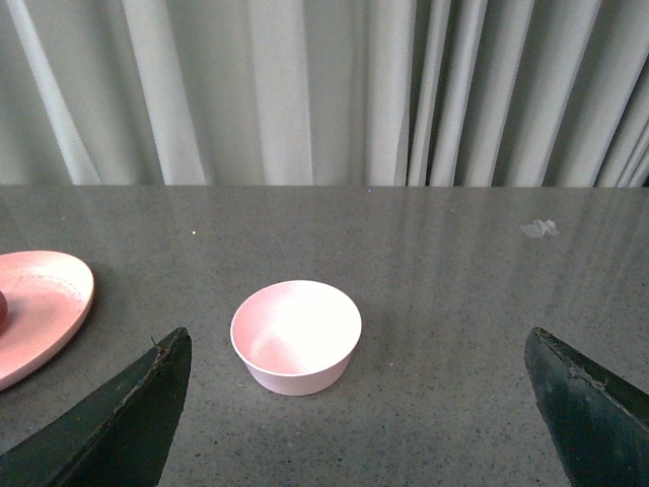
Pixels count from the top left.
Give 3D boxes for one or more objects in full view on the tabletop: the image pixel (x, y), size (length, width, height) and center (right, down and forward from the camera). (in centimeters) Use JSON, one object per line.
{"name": "pink bowl", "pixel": [298, 337], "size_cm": [11.7, 11.5, 3.8], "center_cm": [-2.5, 9.2, 38.8]}

